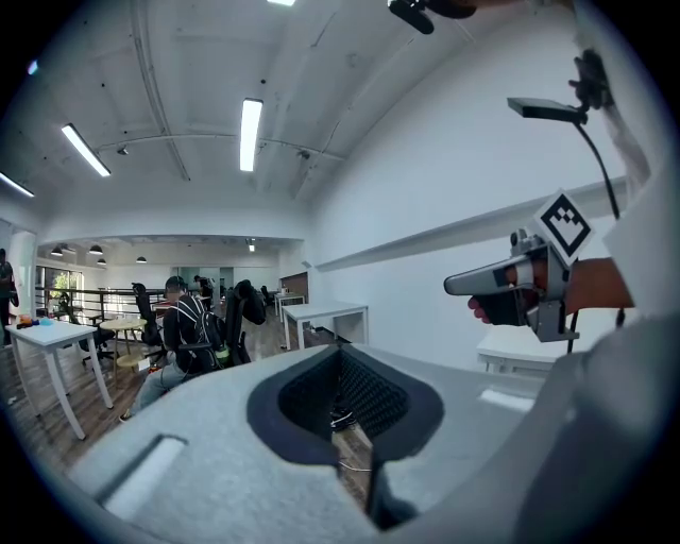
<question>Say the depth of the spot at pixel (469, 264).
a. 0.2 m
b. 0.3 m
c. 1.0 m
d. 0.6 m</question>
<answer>c</answer>
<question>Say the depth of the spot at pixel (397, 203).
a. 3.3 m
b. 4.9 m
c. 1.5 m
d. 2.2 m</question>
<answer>c</answer>
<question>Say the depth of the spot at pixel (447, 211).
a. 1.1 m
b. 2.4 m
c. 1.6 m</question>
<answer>a</answer>
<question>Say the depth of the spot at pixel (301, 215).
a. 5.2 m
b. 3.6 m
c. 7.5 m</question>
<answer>b</answer>
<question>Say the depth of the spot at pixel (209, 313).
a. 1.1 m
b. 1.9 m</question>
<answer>a</answer>
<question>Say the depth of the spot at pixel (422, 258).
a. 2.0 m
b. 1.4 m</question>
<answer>b</answer>
